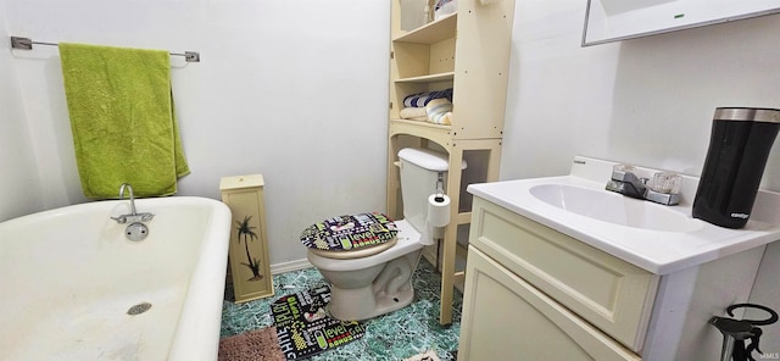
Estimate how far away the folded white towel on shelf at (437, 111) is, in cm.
152.3
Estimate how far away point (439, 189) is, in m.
1.426
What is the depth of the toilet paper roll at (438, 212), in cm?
135.0
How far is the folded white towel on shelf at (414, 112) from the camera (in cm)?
176.6
